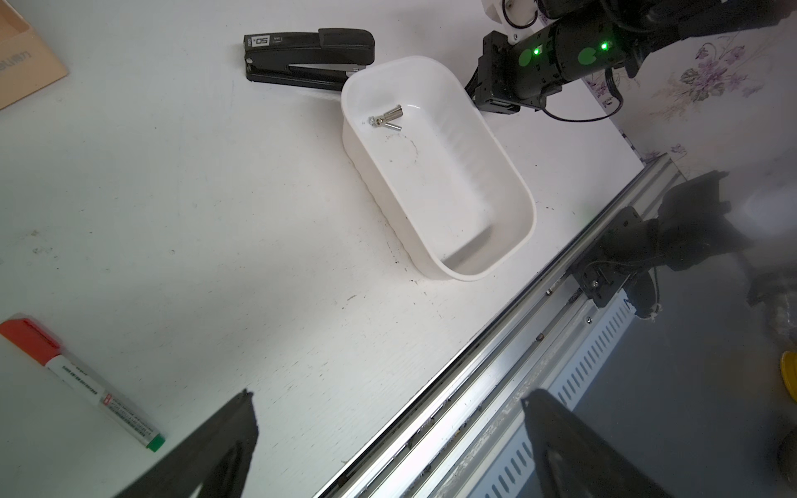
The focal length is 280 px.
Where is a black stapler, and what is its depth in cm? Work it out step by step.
Position in the image: (300, 59)
Endpoints: (245, 56), (373, 60)
Size in the image = √((373 − 245)² + (60 − 56)²) = 128 px
Real size ≈ 14.4 cm
Distance from the camera = focal length × real size / size in the image = 280 × 14.4 / 128 = 31.5 cm
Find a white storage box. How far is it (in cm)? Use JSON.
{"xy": [449, 191], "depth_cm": 37.4}
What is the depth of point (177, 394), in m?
0.23
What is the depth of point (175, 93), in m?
0.29
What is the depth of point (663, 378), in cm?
41.0
